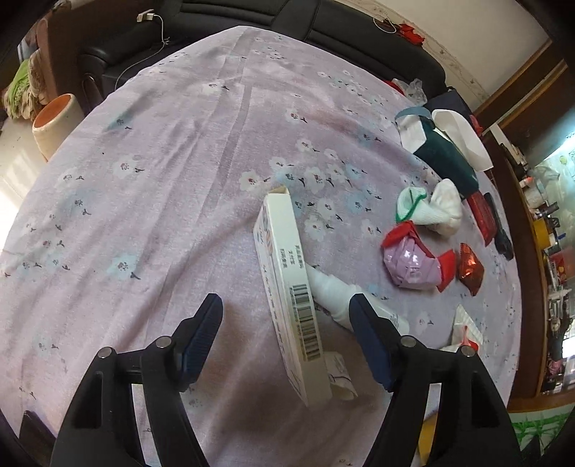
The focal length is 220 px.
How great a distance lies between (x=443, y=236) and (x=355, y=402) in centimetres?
22.8

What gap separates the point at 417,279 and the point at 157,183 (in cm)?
22.0

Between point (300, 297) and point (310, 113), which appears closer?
point (300, 297)

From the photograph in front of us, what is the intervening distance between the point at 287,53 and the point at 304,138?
24.2cm

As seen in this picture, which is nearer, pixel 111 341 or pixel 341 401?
pixel 111 341

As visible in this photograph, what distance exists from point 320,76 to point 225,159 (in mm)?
251

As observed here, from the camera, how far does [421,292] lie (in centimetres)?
19.3

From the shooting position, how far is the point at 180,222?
0.466ft

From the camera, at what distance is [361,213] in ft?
0.654

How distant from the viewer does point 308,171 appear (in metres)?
0.190

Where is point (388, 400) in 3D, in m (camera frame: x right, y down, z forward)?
(0.092, 0.144, 0.142)

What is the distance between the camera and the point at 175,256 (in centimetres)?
13.3

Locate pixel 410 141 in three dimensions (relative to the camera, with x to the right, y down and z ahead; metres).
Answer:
(0.179, -0.141, 0.258)

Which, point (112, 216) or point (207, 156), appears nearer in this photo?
point (112, 216)

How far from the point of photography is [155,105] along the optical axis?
6.60 inches

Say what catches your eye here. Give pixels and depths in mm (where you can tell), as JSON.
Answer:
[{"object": "purple floral cloth", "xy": [162, 161], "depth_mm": 152}, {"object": "barcode", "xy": [305, 321], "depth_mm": 104}, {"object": "small white bottle", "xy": [344, 299]}]

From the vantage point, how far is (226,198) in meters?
0.160

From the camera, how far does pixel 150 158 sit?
5.87 inches
